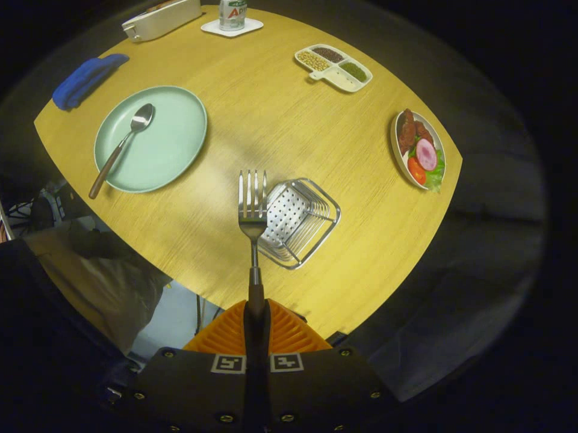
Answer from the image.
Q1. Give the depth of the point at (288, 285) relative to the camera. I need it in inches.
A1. 13.0 inches

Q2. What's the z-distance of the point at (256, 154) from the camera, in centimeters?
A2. 29.0 centimeters

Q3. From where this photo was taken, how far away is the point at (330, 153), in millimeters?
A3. 319 millimeters

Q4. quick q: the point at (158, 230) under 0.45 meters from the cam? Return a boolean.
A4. true

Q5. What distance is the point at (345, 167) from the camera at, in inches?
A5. 13.0 inches

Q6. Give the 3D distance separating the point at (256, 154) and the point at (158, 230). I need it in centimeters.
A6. 20.8 centimeters

